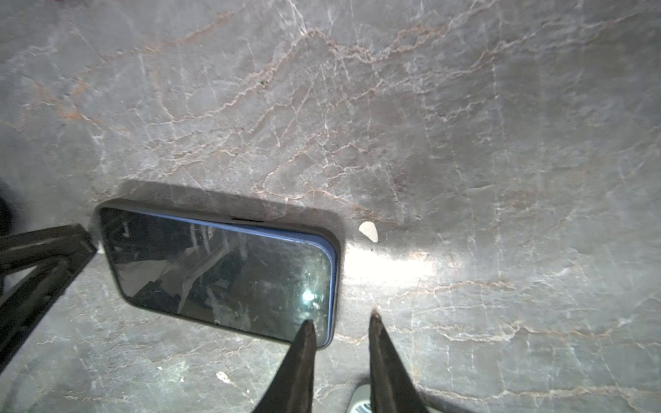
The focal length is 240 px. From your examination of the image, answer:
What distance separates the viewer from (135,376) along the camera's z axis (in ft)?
0.681

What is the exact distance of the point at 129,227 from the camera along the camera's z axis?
15.2 cm

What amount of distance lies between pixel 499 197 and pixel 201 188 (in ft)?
0.532

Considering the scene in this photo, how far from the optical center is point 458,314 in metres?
0.130

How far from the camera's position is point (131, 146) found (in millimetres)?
149

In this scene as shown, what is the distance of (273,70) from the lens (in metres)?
0.118

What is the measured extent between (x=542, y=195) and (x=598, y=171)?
0.074ft

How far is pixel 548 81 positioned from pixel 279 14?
0.123 metres

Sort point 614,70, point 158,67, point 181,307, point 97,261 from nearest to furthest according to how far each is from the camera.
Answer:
point 614,70, point 158,67, point 181,307, point 97,261

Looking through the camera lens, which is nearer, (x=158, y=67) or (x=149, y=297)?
(x=158, y=67)

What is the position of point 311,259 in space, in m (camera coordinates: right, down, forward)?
(-0.010, 0.027, 0.131)

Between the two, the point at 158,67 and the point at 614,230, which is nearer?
the point at 614,230

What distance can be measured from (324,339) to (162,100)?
159 mm

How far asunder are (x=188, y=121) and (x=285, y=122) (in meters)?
0.058

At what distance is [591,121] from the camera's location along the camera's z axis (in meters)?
0.094

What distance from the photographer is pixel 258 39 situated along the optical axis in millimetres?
116

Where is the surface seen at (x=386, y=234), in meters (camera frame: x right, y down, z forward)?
(0.031, 0.014, 0.128)

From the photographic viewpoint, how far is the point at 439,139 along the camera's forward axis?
0.360 ft

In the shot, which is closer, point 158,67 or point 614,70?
point 614,70

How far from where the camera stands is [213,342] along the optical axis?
177mm

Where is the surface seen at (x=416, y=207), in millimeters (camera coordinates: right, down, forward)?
(44, 0, 120)

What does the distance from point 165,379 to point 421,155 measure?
248mm

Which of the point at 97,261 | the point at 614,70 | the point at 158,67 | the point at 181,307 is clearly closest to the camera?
the point at 614,70
